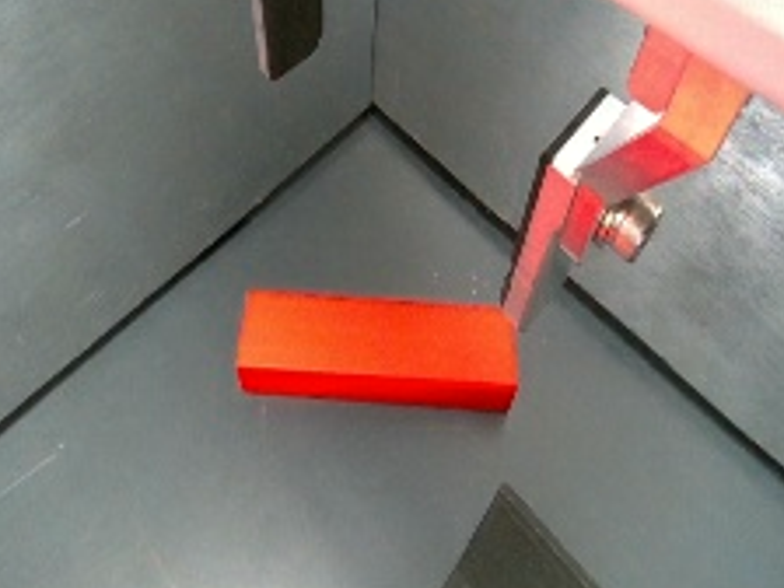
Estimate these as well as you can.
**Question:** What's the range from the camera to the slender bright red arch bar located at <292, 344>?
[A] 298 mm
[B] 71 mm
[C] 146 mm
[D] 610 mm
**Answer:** A

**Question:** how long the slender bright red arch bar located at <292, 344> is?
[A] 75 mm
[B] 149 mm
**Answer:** B

